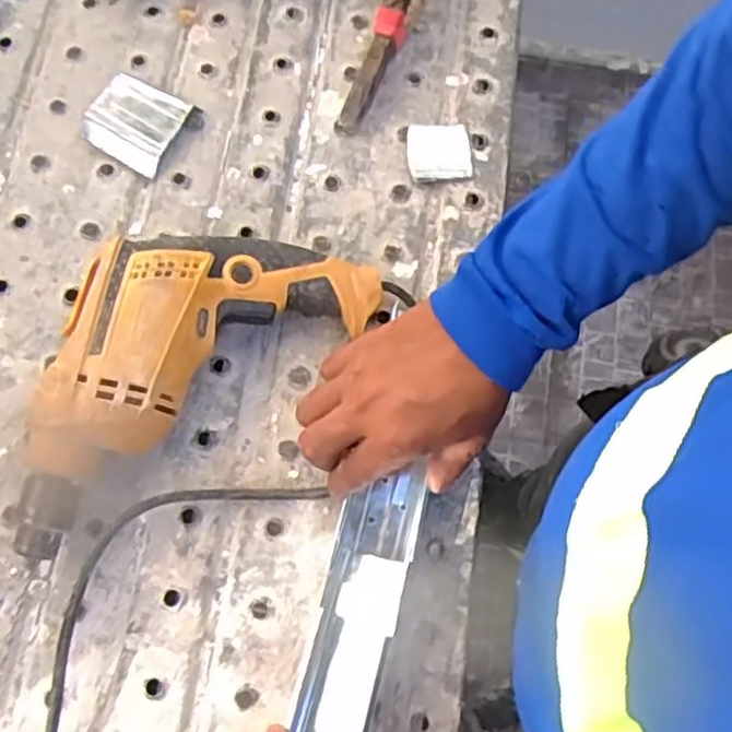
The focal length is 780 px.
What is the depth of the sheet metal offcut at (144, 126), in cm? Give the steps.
Edge pixels: (95, 98), (171, 142)
Physical size: about 6.4 cm
Size in the image = sqrt((171 - 95)^2 + (142 - 98)^2) = 88 px
Depth = focal length * physical size / size in the image = 780 * 6.4 / 88 = 56.7 cm
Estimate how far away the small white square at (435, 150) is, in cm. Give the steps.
Edge pixels: (406, 153), (471, 153)
Physical size: about 4.8 cm
Size in the image = 471 - 406 = 65 px
Depth = focal length * physical size / size in the image = 780 * 4.8 / 65 = 57.6 cm
